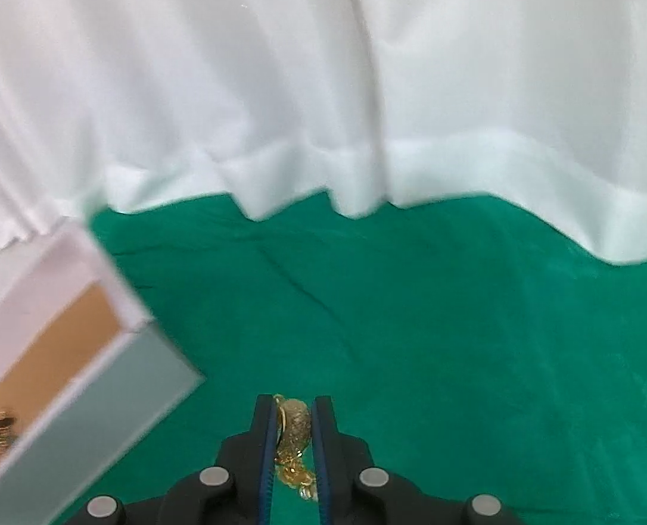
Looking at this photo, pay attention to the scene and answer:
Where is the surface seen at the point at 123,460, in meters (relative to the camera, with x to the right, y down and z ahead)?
(-0.196, 0.192, 0.282)

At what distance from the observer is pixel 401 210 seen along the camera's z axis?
423mm

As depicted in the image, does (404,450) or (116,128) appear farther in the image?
(116,128)

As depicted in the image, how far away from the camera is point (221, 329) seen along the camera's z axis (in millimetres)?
371

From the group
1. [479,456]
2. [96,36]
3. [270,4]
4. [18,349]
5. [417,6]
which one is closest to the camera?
[479,456]

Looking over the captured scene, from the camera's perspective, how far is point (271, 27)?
0.33 metres

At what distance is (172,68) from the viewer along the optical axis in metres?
0.39

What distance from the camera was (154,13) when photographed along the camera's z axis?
33.0 centimetres

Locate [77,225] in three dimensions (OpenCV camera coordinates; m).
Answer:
(-0.346, -0.063, 0.434)

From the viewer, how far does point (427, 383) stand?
0.28 metres

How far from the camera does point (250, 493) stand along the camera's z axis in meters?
0.07

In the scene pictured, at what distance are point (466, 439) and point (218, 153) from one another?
409mm

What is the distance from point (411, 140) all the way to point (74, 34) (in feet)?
1.62

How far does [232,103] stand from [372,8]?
0.665 ft

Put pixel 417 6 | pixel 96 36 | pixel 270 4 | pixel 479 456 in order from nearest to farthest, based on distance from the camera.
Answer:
pixel 479 456, pixel 417 6, pixel 270 4, pixel 96 36

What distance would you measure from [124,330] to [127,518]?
0.780 feet

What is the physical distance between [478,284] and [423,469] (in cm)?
17.5

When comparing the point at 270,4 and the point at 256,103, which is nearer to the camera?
the point at 270,4

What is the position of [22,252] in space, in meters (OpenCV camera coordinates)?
(-0.792, -0.054, 0.733)

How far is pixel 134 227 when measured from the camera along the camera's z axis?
1.880ft

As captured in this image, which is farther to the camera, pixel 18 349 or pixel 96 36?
pixel 18 349

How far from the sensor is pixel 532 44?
0.833 feet

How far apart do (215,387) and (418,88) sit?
353 mm
